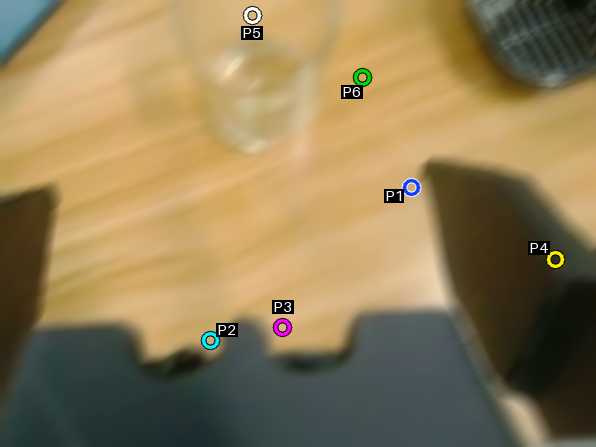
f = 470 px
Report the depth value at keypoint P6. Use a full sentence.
The range from the camera to keypoint P6 is 11.3 inches.
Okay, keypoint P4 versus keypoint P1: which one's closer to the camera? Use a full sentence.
Looking at keypoint P4 and keypoint P1, what sits nearer the lens is keypoint P4.
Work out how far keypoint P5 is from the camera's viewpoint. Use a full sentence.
Keypoint P5 appears at a camera distance of 11.1 inches.
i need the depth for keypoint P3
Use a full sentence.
The camera depth at keypoint P3 is 10.3 inches.
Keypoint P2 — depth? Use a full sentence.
The image puts keypoint P2 at a depth of 10.2 inches.
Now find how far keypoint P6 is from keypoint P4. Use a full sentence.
The estimated distance from keypoint P6 to keypoint P4 is 9.0 inches.
